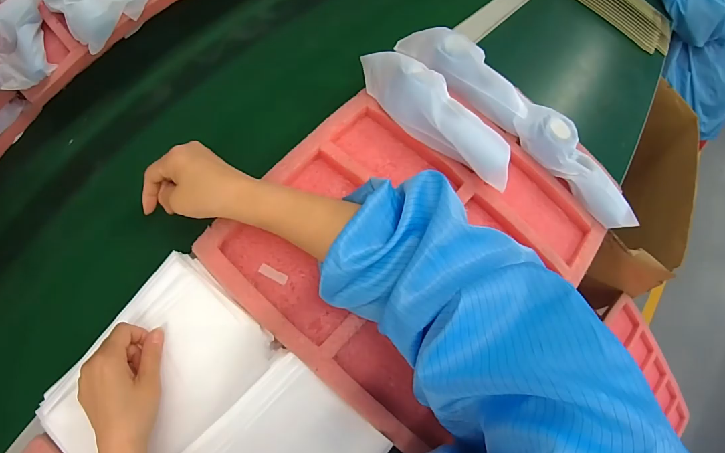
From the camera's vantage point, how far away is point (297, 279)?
396 mm

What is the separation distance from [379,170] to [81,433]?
16.34 inches

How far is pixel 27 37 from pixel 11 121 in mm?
122

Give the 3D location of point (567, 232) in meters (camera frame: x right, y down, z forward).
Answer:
(0.252, 0.002, 0.459)

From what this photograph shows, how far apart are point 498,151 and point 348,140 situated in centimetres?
16.7

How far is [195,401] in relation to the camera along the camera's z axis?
32.5 centimetres

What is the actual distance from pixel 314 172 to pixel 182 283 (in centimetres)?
18.2

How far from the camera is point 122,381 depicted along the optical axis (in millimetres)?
273

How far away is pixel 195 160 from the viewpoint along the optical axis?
0.346 m

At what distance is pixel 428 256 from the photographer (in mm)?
315

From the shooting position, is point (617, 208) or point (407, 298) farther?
point (617, 208)

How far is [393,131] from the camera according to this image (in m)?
0.467

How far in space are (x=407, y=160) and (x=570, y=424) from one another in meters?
0.349

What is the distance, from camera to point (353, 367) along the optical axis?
0.373 m

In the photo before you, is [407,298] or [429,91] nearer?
[407,298]

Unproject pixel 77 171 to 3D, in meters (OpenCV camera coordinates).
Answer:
(-0.380, -0.086, 0.459)

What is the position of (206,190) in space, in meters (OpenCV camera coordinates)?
(-0.136, -0.033, 0.344)

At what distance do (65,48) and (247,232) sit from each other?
379 mm

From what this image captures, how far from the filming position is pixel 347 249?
1.063 feet

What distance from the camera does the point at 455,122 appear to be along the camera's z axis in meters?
0.421
